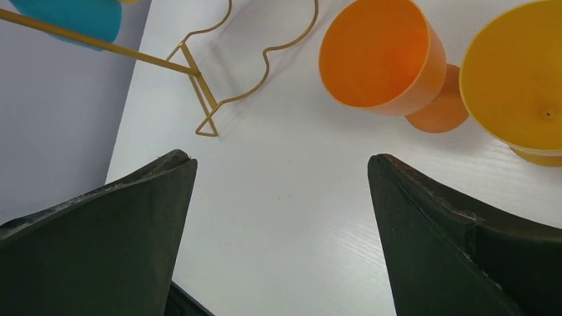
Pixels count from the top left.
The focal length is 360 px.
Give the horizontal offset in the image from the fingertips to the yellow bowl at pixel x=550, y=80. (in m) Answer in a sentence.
Taken left-right from the claw, the yellow bowl at pixel x=550, y=80 is located 0.19 metres to the right.
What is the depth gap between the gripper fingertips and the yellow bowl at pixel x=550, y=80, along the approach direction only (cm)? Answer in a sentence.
The forward distance from the fingertips along the tool axis to the yellow bowl at pixel x=550, y=80 is 10 centimetres.
